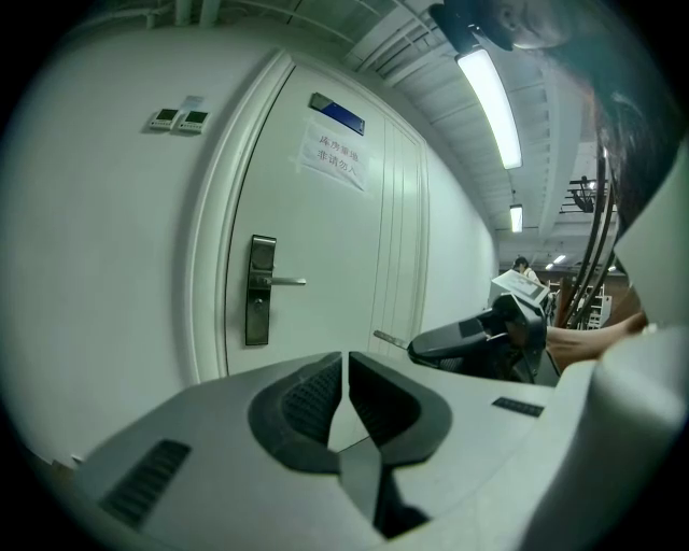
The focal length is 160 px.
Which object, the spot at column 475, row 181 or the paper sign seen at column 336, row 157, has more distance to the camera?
the spot at column 475, row 181
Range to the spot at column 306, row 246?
approx. 506 mm
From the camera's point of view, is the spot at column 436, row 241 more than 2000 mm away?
no
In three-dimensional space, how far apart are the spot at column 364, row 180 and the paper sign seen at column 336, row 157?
approx. 151 mm
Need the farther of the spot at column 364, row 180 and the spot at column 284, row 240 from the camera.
the spot at column 364, row 180
